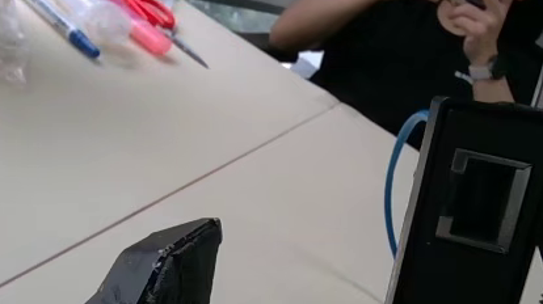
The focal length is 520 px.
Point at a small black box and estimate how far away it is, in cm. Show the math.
Position in the image: (467, 274)
Opposite edges: (399, 256), (522, 288)
Span in pixels = sqrt((522 - 399)^2 + (288 - 256)^2) = 127 px
Actual span: about 2.2 cm
Distance = focal length * actual span / span in pixels = 520 * 2.2 / 127 = 9.0 cm
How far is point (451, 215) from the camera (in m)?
0.09
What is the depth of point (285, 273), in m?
0.35
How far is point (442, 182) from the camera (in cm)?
9.0
